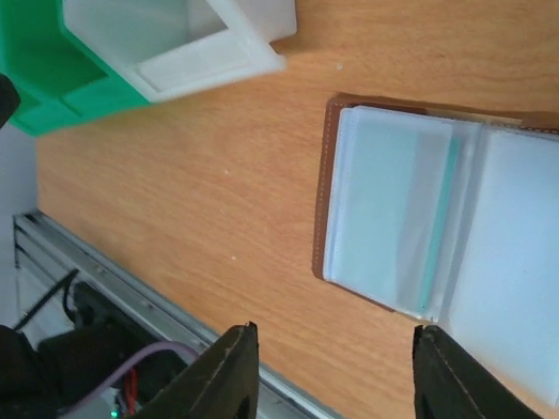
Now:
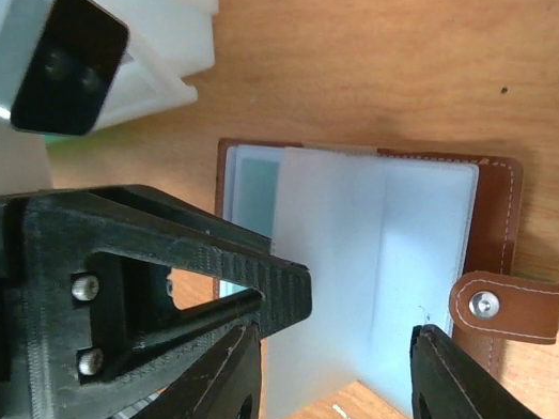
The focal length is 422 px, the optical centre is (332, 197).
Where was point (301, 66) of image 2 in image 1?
[393, 33]
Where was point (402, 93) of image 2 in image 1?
[505, 61]
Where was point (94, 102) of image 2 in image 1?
moved
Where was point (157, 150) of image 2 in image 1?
[235, 117]
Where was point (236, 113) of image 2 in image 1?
[320, 81]
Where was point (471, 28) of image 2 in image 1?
out of view
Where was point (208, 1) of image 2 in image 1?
out of view
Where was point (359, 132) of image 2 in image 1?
[456, 101]
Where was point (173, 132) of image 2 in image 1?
[252, 99]
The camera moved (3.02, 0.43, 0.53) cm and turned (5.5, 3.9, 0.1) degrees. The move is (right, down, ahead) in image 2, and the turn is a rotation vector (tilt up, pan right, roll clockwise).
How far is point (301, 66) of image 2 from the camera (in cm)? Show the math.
Same point in image 1: (393, 33)
Lens distortion: small
With the camera's turn undone = (393, 33) rotated by (-5.5, -3.9, -0.1) degrees = (362, 79)
Parallax in x = 362 - 301 = 61 px
Pixels from centre = 362 - 332 = 30 px
Depth = (focal length × move right - pixels from centre × move ahead) / parallax = (422 × 3.02 - 30 × 0.53) / 61 = (1274.44 - 15.9) / 61 = 1258.54 / 61 = 20.6 cm
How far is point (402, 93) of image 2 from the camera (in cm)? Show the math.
Same point in image 1: (505, 61)
Lens distortion: small
With the camera's turn undone = (505, 61) rotated by (-5.5, -3.9, -0.1) degrees = (468, 107)
Parallax in x = 468 - 402 = 66 px
Pixels from centre = 468 - 332 = 136 px
Depth = (focal length × move right - pixels from centre × move ahead) / parallax = (422 × 3.02 - 136 × 0.53) / 66 = (1274.44 - 72.08) / 66 = 1202.36 / 66 = 18.2 cm
